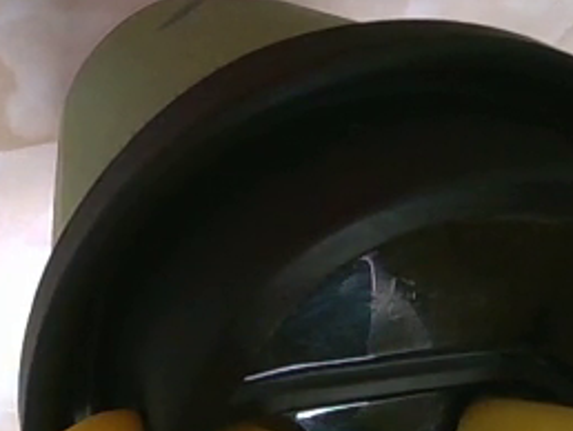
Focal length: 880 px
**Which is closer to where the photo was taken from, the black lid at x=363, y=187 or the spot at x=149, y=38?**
the black lid at x=363, y=187

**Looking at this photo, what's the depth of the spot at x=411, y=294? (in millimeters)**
about 94 mm

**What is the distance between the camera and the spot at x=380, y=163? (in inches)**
about 3.2 in

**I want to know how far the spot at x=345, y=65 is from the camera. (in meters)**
about 0.084 m

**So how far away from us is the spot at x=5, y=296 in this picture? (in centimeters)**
about 20.4 cm

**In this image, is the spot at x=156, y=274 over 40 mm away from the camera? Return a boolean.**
true

